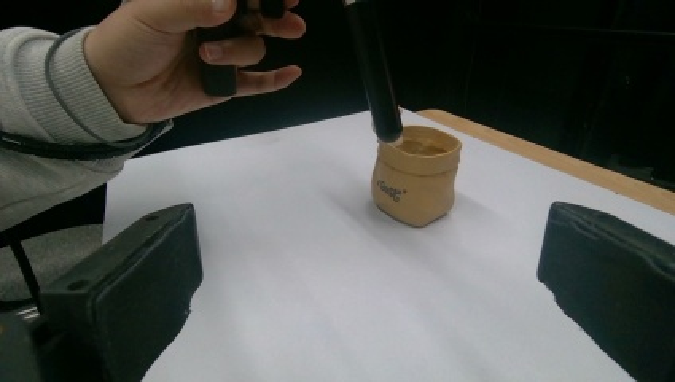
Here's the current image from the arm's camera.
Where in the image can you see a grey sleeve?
(42, 188)
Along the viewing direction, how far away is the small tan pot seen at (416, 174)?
about 30.8 cm
